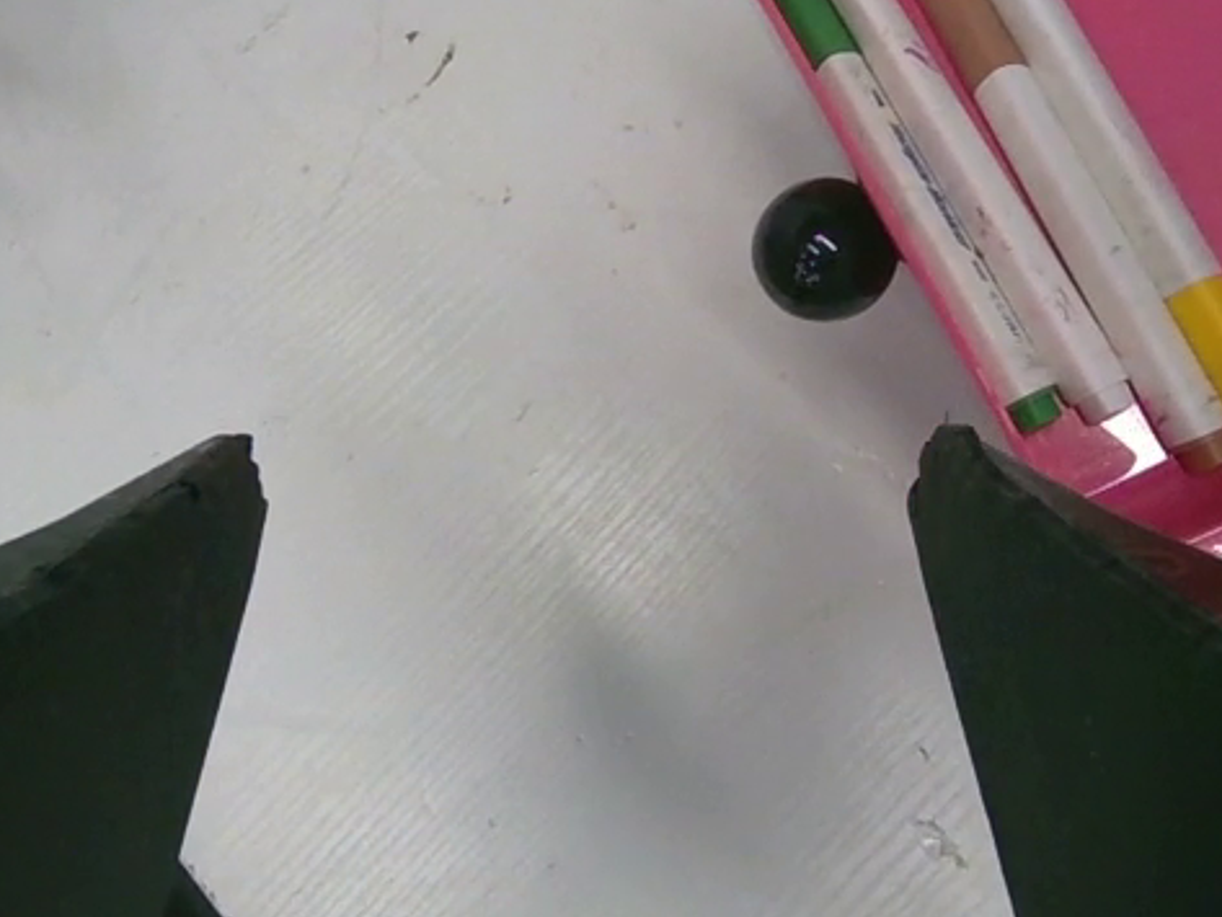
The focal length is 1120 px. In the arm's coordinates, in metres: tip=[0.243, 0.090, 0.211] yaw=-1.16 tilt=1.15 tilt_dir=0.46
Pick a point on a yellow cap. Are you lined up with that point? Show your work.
Yellow cap: pixel (1207, 306)
Where the gripper would land, going straight down: (666, 557)
Gap right in the image ≈ 0.114 m
Gap up in the image ≈ 0.040 m
Image right, in the arm's axes = (cos(yaw), sin(yaw)) = (cos(-1.16), sin(-1.16)) = (0.399, -0.917)
Image up, in the arm's axes = (-sin(yaw), cos(yaw)) = (0.917, 0.399)
Move = gap right × image right + gap up × image up = 0.114 × (0.399, -0.917) + 0.040 × (0.917, 0.399) = (0.082, -0.089) m
Goal = tip + move = (0.243, 0.090) + (0.082, -0.089) = (0.325, 0.001) m
Length of the move = √(0.082² + (-0.089)²) = 0.121 m
Lined up (within 0.02 m)? 0.121 ≥ 0.02, so no
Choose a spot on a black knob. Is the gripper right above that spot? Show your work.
Black knob: pixel (825, 254)
Where the gripper would land, going straight down: (666, 557)
Gap right in the image ≈ 0.040 m
Gap up in the image ≈ 0.052 m
Image right, in the arm's axes = (cos(yaw), sin(yaw)) = (cos(-1.16), sin(-1.16)) = (0.399, -0.917)
Image up, in the arm's axes = (-sin(yaw), cos(yaw)) = (0.917, 0.399)
Move = gap right × image right + gap up × image up = 0.040 × (0.399, -0.917) + 0.052 × (0.917, 0.399) = (0.064, -0.016) m
Goal = tip + move = (0.243, 0.090) + (0.064, -0.016) = (0.307, 0.074) m
Length of the move = √(0.064² + (-0.016)²) = 0.066 m
Lined up (within 0.02 m)? 0.066 ≥ 0.02, so no
